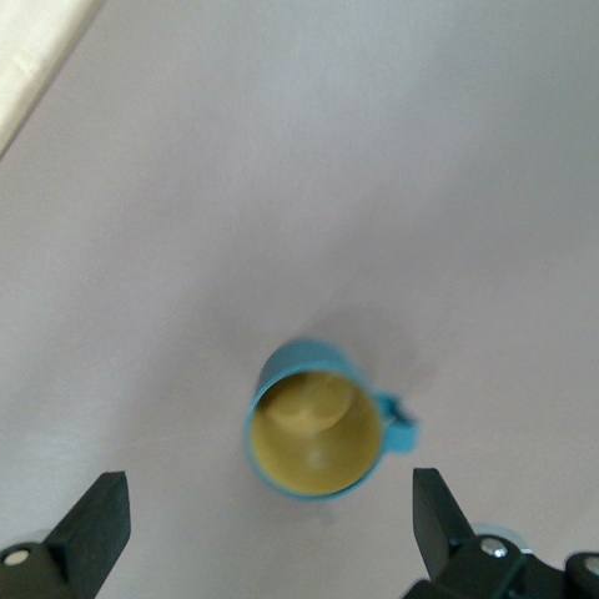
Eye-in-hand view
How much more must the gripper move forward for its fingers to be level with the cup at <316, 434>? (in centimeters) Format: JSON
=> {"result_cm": 18.6}
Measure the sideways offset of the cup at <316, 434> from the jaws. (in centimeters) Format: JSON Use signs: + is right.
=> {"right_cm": 2.3}
